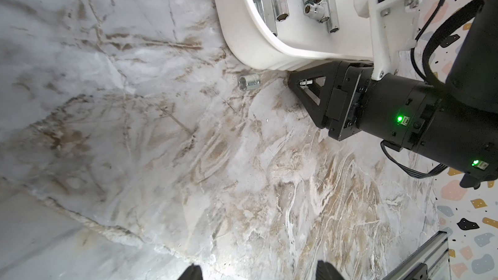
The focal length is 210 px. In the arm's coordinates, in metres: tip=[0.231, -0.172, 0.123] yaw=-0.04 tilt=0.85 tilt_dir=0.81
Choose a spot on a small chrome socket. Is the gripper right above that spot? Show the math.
Small chrome socket: at (249, 82)
Going straight down, the gripper lands at: (184, 232)
Error right in the image ≈ 0.053 m
Error up in the image ≈ 0.139 m
Image right, in the arm's axes = (cos(yaw), sin(yaw)) = (cos(-0.04), sin(-0.04)) = (0.999, -0.040)
Image up, in the arm's axes = (-sin(yaw), cos(yaw)) = (0.040, 0.999)
Move = error right * image right + error up * image up = 0.053 * (0.999, -0.040) + 0.139 * (0.040, 0.999) = (0.059, 0.137) m
Goal = tip + move = (0.231, -0.172) + (0.059, 0.137) = (0.290, -0.035) m
Length of the move = sqrt(0.059^2 + 0.137^2) = 0.149 m
Lined up (within 0.02 m)? 0.149 >= 0.02, so no
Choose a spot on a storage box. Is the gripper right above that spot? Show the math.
Storage box: at (240, 28)
Going straight down, the gripper lands at: (184, 232)
Error right in the image ≈ 0.023 m
Error up in the image ≈ 0.163 m
Image right, in the arm's axes = (cos(yaw), sin(yaw)) = (cos(-0.04), sin(-0.04)) = (0.999, -0.040)
Image up, in the arm's axes = (-sin(yaw), cos(yaw)) = (0.040, 0.999)
Move = error right * image right + error up * image up = 0.023 * (0.999, -0.040) + 0.163 * (0.040, 0.999) = (0.029, 0.162) m
Goal = tip + move = (0.231, -0.172) + (0.029, 0.162) = (0.260, -0.010) m
Length of the move = sqrt(0.029^2 + 0.162^2) = 0.165 m
Lined up (within 0.02 m)? 0.165 >= 0.02, so no
